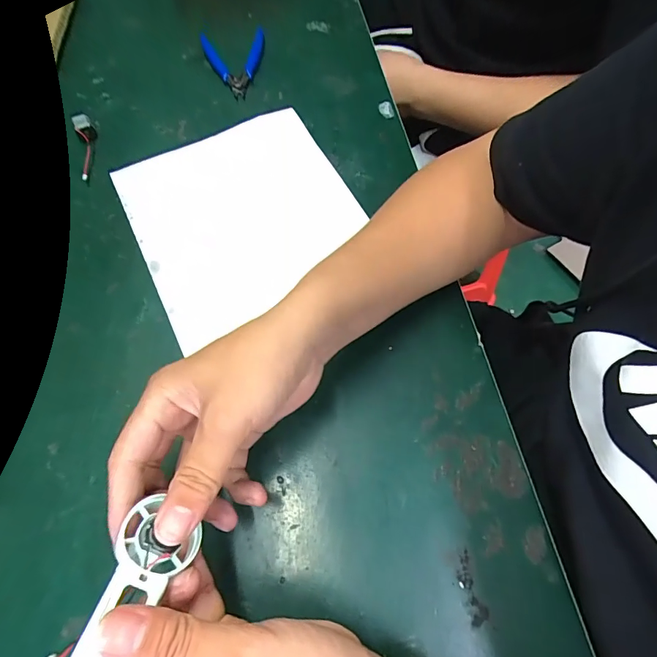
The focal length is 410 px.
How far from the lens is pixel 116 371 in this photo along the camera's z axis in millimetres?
340

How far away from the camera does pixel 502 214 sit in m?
0.332

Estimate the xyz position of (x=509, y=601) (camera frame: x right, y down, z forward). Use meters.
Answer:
(0.120, 0.181, 0.272)

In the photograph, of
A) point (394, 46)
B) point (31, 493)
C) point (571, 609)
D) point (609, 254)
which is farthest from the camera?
point (394, 46)

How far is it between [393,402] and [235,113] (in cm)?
37.1

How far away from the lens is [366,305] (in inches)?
10.72

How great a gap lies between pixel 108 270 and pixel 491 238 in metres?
0.340

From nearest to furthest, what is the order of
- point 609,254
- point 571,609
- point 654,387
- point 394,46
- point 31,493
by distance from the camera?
point 654,387, point 609,254, point 571,609, point 31,493, point 394,46

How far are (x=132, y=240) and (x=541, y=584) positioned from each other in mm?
436

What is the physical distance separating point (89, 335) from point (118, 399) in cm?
6.7

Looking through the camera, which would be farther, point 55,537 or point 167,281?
point 167,281

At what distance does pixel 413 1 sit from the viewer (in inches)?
21.64

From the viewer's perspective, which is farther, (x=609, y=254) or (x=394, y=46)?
(x=394, y=46)

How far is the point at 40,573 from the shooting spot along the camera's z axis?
0.928 ft

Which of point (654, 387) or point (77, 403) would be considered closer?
point (654, 387)

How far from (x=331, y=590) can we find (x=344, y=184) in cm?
34.7

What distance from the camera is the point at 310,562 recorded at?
11.08 inches

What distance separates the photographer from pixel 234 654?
0.168 m

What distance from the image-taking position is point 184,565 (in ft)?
0.683

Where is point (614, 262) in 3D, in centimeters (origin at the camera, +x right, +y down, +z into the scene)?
(16.8, -3.9, 24.0)

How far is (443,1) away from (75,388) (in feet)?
1.961

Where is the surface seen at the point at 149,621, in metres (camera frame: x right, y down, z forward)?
(-0.075, 0.123, 0.172)

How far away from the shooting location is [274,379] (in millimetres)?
225
